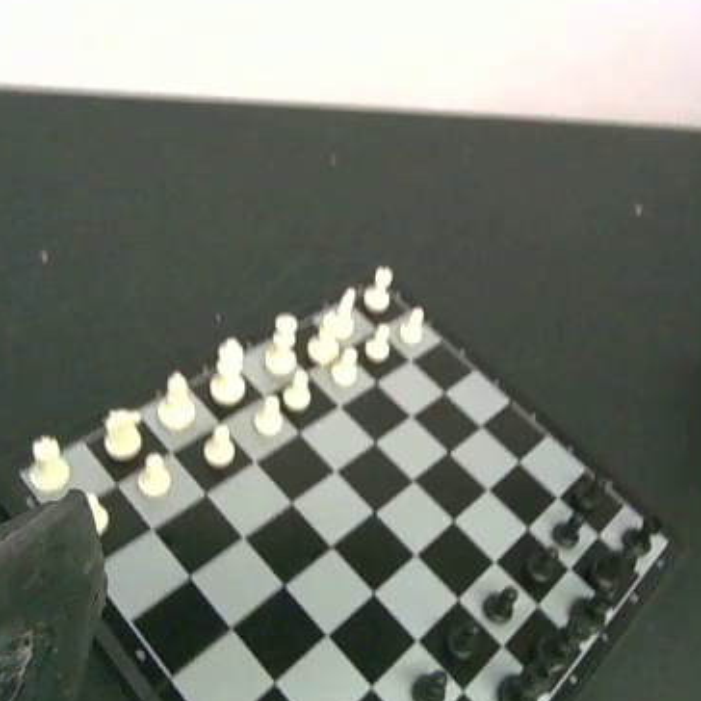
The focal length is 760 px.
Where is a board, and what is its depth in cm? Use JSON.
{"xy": [295, 580], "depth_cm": 37.4}
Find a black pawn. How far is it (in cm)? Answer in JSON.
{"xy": [428, 690], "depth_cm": 34.3}
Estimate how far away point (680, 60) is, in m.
0.847
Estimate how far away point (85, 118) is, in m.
0.603
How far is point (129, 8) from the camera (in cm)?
60.7
